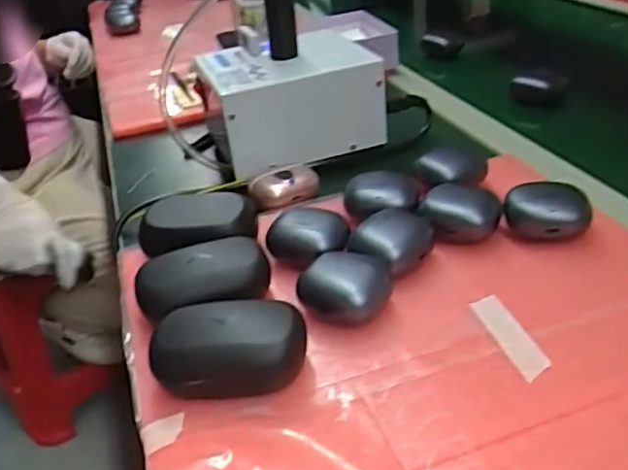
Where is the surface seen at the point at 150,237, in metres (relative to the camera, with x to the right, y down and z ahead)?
(-0.118, 0.002, 0.441)

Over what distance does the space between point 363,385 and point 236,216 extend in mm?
162

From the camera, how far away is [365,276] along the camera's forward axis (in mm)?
377

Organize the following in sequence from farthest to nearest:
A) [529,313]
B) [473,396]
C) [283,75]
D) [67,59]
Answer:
1. [67,59]
2. [283,75]
3. [529,313]
4. [473,396]

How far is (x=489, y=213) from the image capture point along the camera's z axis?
43.3cm

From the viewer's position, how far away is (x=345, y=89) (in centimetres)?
54.0

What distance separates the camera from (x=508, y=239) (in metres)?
0.43

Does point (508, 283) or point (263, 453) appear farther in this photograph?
point (508, 283)

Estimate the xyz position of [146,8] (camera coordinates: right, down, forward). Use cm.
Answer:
(-33.6, -45.3, 122.0)

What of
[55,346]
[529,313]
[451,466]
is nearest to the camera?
[451,466]

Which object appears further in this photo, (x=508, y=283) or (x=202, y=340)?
(x=508, y=283)

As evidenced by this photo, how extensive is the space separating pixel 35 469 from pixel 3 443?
161 millimetres

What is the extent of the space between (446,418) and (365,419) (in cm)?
4.2

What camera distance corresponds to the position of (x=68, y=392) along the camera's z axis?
1.20 meters

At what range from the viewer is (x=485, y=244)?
434mm

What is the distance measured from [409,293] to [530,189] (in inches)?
4.92

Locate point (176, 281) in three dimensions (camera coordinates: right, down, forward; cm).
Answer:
(-8.7, 2.9, 38.7)

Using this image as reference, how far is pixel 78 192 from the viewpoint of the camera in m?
1.04

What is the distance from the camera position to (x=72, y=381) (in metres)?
1.20

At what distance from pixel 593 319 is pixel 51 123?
37.94 inches

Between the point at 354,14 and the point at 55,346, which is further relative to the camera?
the point at 55,346

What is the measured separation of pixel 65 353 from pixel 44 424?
0.14 metres

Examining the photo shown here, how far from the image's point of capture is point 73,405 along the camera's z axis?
3.949 feet
